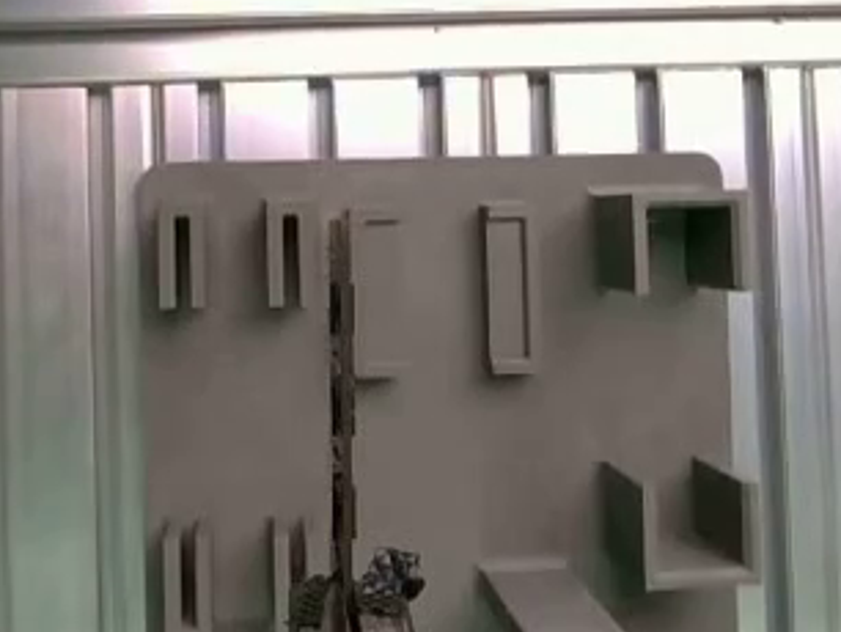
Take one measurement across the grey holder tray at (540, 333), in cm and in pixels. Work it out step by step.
Real size: about 20.5 cm
Edge pixels: (145, 447), (728, 435)
Size in the image = sqrt((728 - 145)^2 + (447 - 435)^2) = 583 px
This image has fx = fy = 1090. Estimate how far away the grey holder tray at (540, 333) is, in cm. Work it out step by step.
Distance = focal length * real size / size in the image = 1090 * 20.5 / 583 = 38.3 cm
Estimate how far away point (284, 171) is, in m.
0.384
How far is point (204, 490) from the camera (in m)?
0.379
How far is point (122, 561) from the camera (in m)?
0.382
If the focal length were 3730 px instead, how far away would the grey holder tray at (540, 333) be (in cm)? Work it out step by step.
Distance = focal length * real size / size in the image = 3730 * 20.5 / 583 = 131.2 cm
